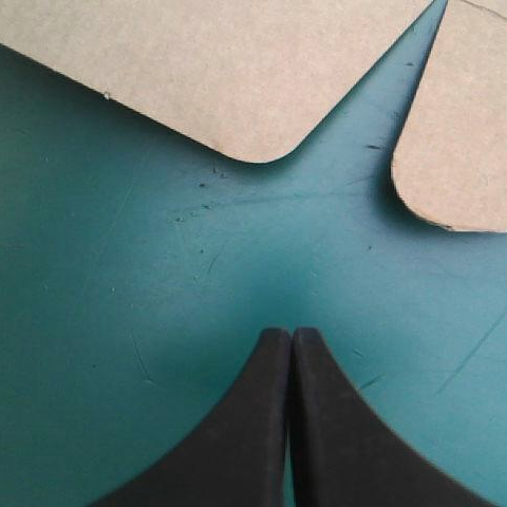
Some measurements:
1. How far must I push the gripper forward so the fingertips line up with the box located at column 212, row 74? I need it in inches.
3.3 in
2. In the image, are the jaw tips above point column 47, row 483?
yes
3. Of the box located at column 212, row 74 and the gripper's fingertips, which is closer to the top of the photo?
the box located at column 212, row 74
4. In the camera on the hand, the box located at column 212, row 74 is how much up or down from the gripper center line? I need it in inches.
up by 2.3 in
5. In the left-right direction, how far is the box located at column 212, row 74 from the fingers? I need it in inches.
left by 1.0 in
